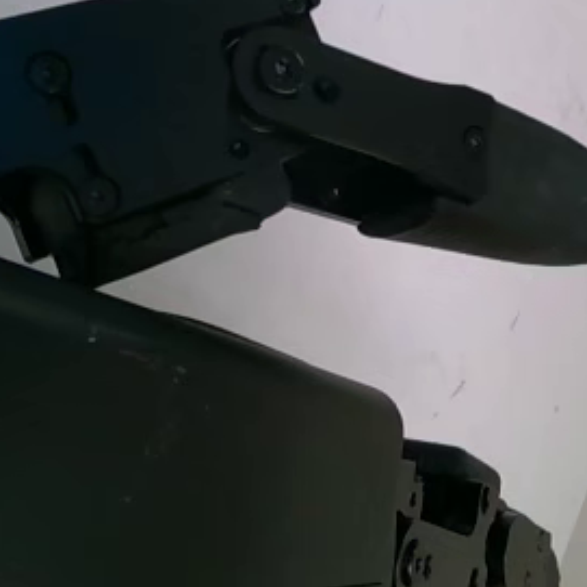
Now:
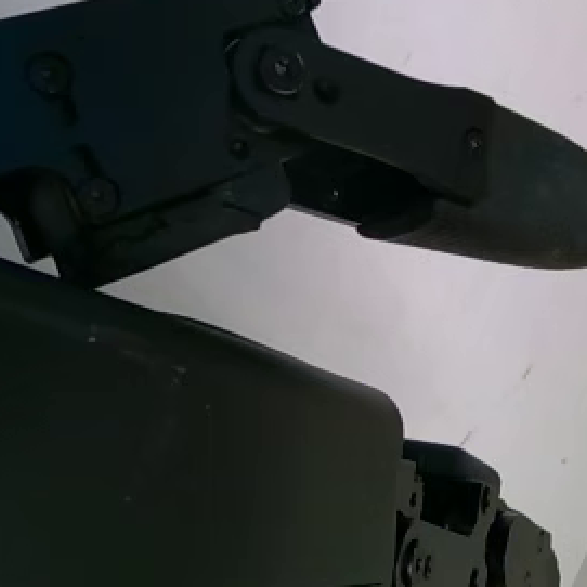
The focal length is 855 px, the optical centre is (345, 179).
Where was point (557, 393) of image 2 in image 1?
[539, 378]
